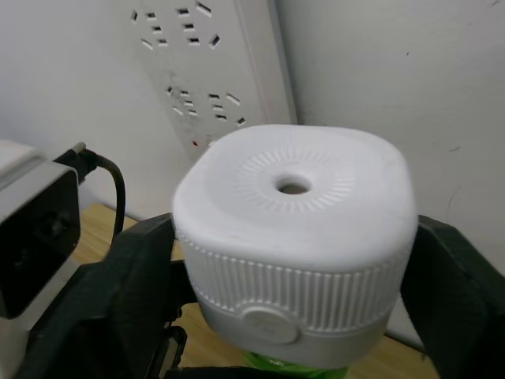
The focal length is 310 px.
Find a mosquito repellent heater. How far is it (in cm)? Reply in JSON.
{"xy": [297, 236], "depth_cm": 6.4}
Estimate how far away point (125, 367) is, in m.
0.06
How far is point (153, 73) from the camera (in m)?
0.18
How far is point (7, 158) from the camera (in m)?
0.09
